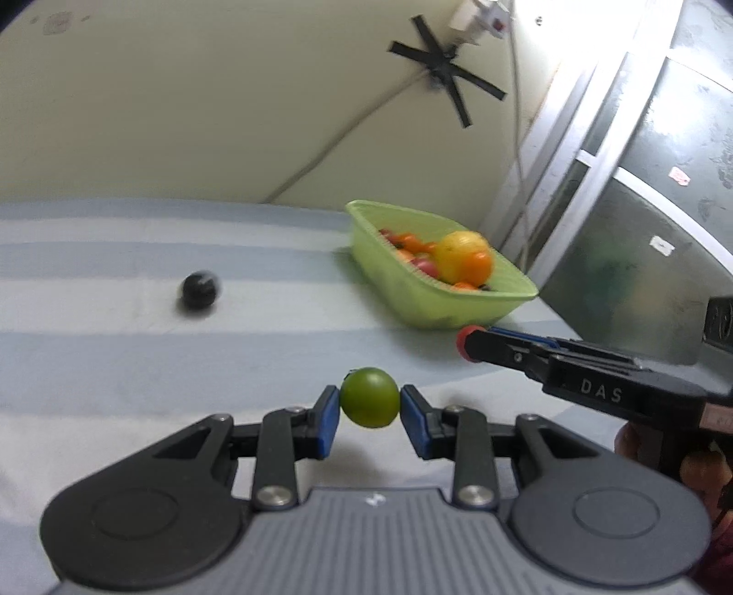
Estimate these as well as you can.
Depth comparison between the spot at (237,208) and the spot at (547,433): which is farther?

spot at (237,208)

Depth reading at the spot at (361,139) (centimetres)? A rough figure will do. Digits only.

43

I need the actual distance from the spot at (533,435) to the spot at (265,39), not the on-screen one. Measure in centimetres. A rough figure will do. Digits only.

43

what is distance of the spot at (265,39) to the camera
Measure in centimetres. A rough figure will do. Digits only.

28

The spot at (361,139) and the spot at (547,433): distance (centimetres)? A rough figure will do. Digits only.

45

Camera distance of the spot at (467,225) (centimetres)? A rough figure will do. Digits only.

65

